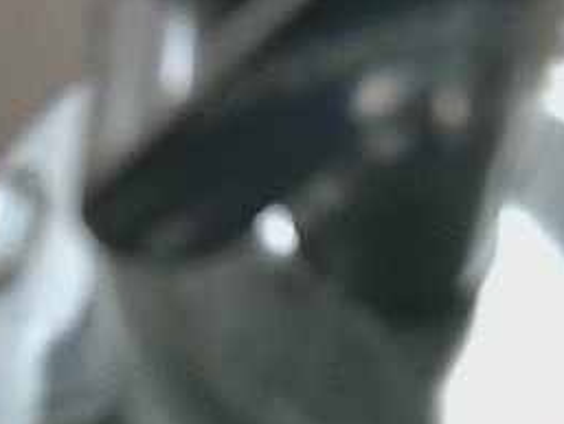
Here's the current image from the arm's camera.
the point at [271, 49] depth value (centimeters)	13.3
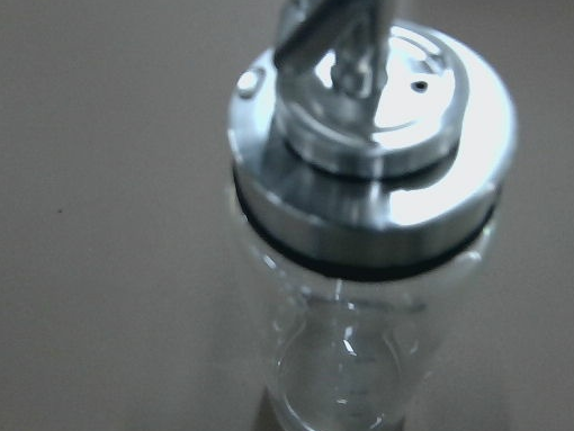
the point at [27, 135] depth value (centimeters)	31.2
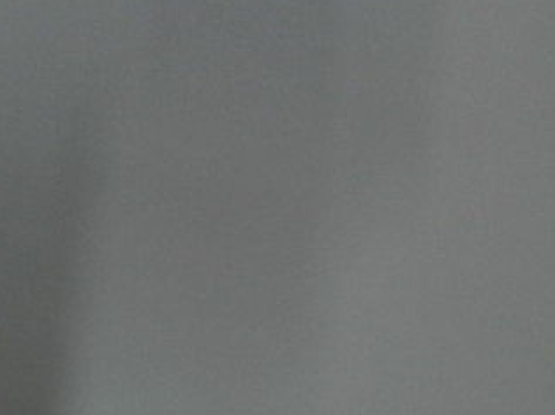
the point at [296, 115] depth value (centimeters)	39.6
